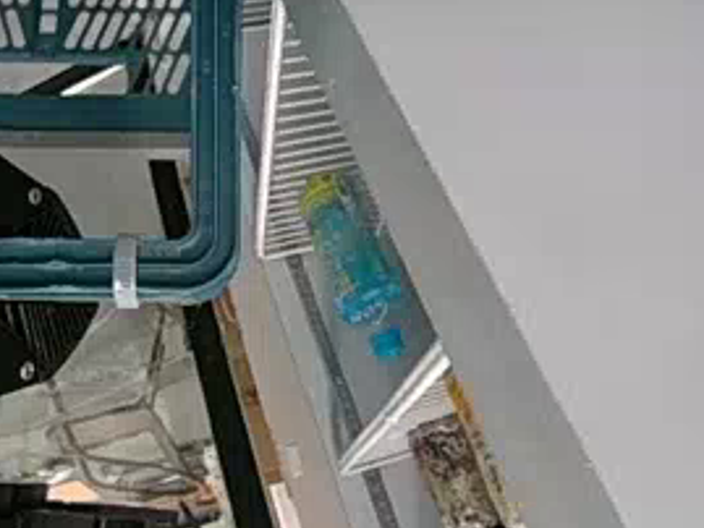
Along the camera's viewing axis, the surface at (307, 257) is 76.9 cm out.
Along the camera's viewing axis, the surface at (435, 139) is 18.6 cm out.
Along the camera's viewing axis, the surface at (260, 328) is 70.9 cm out.
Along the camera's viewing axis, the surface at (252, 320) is 71.4 cm out.
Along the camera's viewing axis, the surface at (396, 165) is 19.9 cm out.
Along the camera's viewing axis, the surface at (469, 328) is 17.6 cm out.
